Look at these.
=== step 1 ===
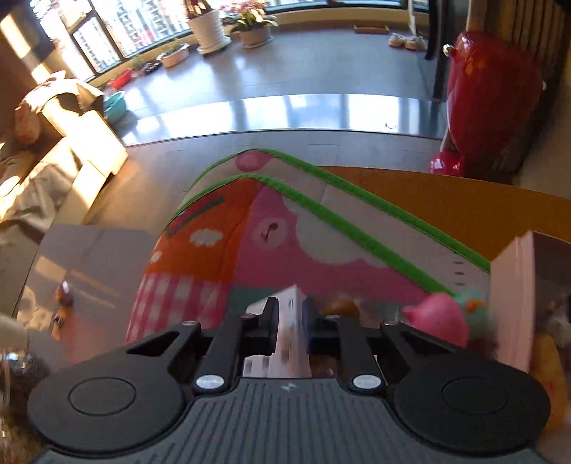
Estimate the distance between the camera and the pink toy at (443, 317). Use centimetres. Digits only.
15.0

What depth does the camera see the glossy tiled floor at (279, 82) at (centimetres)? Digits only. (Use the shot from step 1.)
140.3

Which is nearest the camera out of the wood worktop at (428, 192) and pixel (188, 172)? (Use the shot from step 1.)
wood worktop at (428, 192)

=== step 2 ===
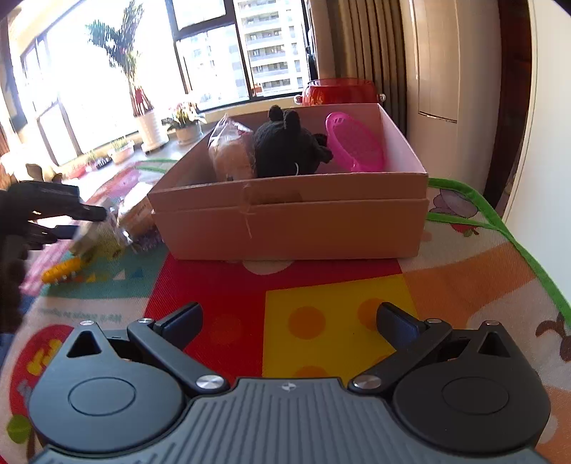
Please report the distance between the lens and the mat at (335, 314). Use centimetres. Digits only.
15.8

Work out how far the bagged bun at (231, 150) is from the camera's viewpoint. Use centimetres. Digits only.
21.3

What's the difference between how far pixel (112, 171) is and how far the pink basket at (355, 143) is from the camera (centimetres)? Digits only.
202.3

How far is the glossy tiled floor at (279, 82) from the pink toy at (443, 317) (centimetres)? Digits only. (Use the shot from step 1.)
161.8

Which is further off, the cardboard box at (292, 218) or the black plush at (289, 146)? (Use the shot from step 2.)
black plush

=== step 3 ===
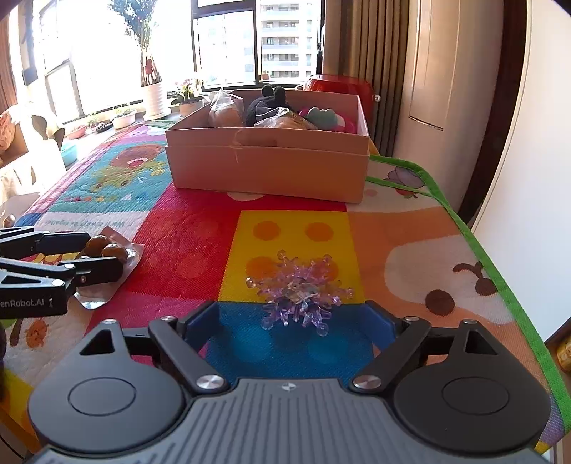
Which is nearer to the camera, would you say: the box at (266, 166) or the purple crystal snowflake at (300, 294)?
purple crystal snowflake

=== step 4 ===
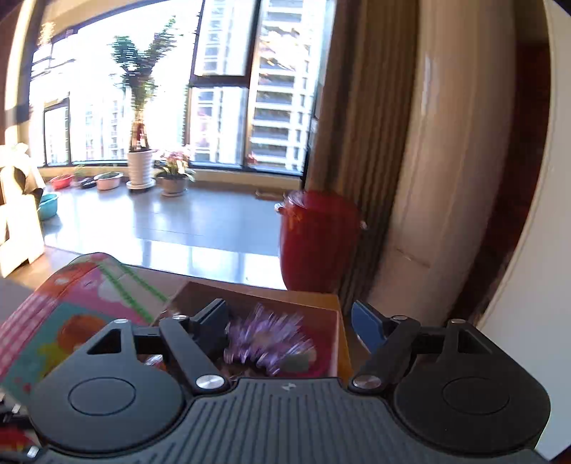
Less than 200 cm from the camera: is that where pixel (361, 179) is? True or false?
True.

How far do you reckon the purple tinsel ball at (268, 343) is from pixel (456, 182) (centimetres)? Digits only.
66.1

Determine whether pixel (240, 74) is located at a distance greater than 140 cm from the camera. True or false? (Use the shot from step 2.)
True.

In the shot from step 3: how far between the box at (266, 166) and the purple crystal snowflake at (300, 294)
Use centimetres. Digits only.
12.3

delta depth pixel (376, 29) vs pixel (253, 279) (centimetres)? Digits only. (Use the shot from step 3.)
54.7

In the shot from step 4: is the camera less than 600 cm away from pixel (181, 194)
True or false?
True.

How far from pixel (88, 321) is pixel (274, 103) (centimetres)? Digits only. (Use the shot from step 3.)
29.2

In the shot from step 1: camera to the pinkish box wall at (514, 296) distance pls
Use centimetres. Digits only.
12.8

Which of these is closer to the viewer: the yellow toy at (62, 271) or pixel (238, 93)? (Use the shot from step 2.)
yellow toy at (62, 271)

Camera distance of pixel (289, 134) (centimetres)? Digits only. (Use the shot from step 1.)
110.5

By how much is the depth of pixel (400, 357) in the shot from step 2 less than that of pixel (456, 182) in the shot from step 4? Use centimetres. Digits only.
55.4

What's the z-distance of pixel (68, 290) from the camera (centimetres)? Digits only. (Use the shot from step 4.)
33.0

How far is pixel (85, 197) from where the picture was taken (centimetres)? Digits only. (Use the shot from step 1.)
107.6

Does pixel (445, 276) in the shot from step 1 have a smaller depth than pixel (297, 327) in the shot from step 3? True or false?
False.

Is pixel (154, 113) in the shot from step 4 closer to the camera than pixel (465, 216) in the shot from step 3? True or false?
False.

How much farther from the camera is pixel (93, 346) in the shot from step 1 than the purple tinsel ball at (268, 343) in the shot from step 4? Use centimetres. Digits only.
10.7

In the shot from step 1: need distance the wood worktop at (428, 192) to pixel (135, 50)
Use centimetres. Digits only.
364.4

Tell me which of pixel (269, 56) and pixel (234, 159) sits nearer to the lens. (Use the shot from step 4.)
pixel (269, 56)

